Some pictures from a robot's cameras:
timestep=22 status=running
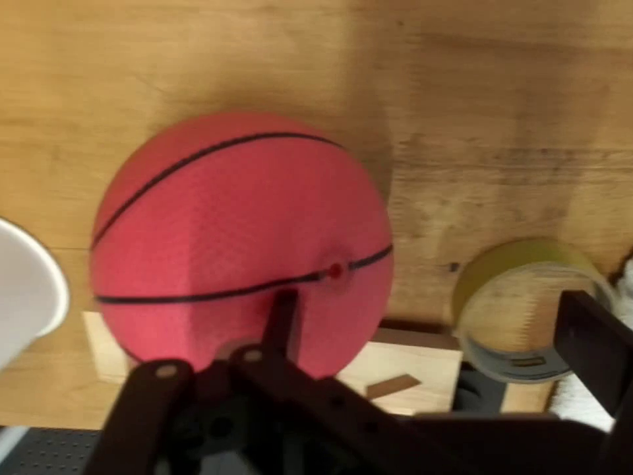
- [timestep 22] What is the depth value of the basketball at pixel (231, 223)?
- 15.2 cm
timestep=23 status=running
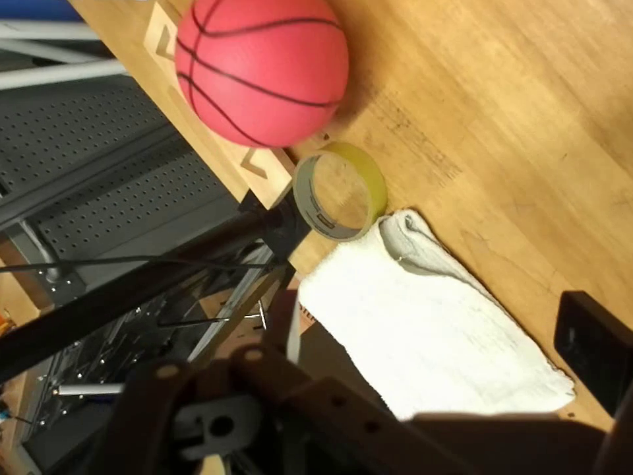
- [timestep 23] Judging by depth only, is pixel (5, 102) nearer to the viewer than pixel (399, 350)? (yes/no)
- no
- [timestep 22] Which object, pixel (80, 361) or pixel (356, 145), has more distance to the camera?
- pixel (80, 361)
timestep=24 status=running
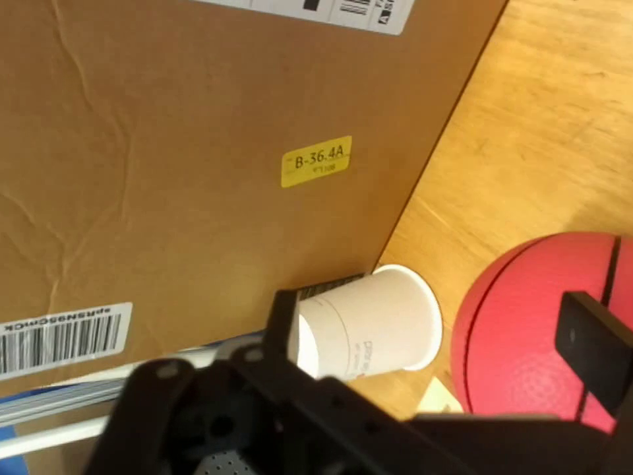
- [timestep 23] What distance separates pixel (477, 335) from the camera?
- 38.7 cm
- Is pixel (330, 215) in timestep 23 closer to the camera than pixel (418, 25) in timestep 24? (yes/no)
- no
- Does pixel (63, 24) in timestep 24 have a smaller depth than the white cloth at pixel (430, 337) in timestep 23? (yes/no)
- yes
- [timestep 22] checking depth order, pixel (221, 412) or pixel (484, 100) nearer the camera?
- pixel (221, 412)
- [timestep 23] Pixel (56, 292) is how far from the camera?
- 96.5 cm
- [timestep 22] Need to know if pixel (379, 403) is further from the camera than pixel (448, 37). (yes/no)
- yes
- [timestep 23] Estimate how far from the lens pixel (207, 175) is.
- 127.3 cm
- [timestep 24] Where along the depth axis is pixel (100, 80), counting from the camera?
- 19.5 cm
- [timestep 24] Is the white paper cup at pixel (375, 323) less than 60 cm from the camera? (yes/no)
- yes
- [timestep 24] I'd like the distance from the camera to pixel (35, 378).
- 29.4 cm
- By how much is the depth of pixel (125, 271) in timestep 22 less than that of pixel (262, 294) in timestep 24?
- 20.3 cm
